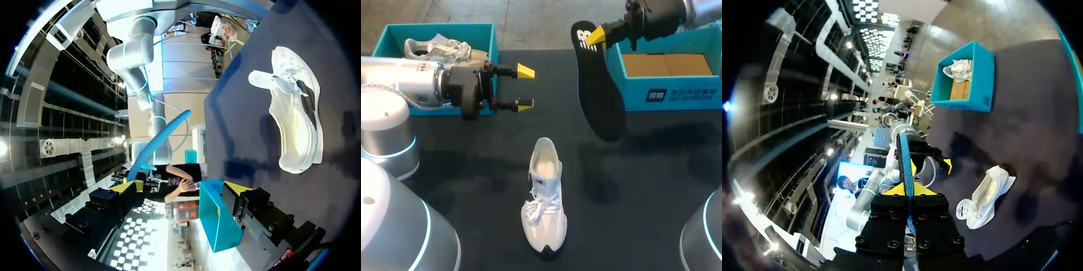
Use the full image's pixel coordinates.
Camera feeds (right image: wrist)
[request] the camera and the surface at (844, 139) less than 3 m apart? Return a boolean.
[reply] false
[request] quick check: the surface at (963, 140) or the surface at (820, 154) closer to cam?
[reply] surface at (963, 140)
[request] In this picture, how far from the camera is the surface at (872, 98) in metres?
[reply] 6.96
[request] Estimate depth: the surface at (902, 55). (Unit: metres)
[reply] 6.20
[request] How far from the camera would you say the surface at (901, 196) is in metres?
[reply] 0.09
